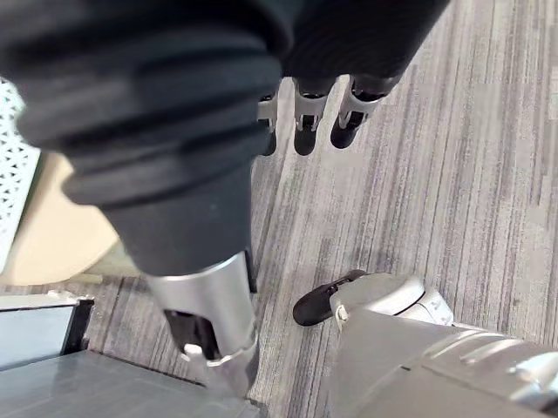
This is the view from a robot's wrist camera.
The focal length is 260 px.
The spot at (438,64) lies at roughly 64.1 cm from the camera.
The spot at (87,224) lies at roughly 25.4 cm from the camera.
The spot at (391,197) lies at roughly 59.6 cm from the camera.
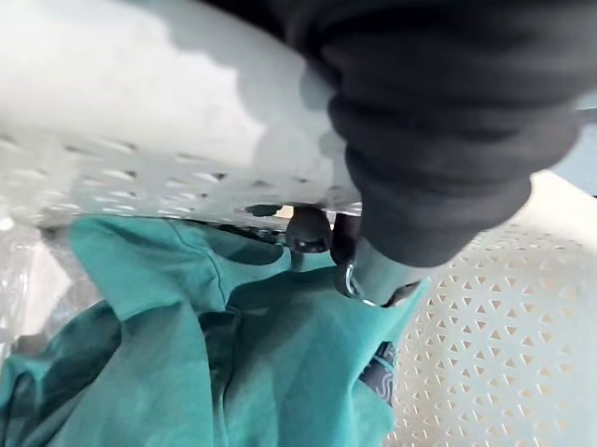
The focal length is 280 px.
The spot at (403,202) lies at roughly 6.4 cm from the camera.
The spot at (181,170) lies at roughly 7.7 cm from the camera.
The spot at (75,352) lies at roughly 14.5 cm from the camera.
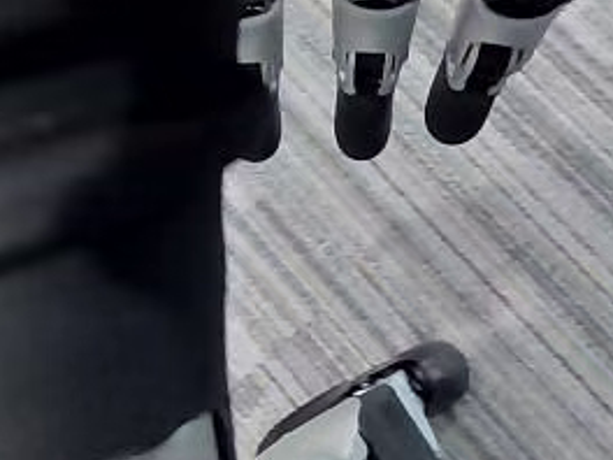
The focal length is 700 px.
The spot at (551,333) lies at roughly 55.6 cm from the camera.
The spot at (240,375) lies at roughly 58.6 cm from the camera.
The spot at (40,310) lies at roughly 6.0 cm from the camera.
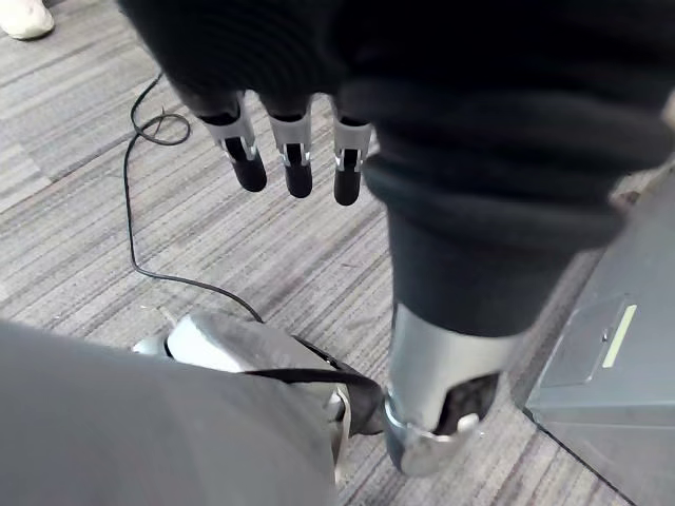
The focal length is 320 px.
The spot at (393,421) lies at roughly 11.1 cm from the camera.
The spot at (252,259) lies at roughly 51.6 cm from the camera.
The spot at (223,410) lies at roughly 11.5 cm from the camera.
